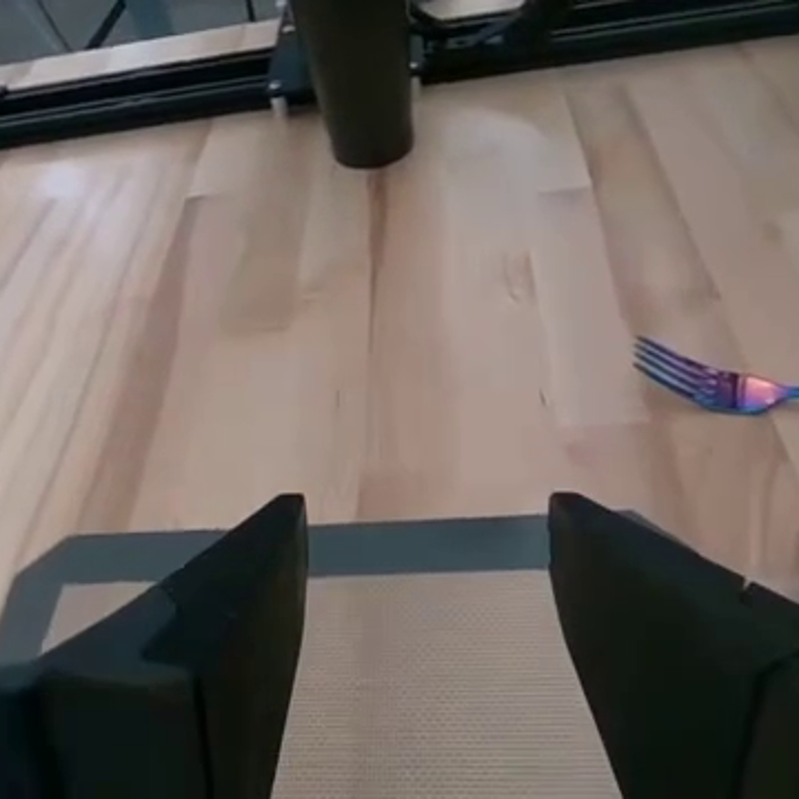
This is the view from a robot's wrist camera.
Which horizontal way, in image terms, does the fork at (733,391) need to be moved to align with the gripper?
Left.
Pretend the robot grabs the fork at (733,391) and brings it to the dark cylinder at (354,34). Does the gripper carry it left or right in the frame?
Left.
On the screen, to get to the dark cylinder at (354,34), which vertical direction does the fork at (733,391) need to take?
Up.
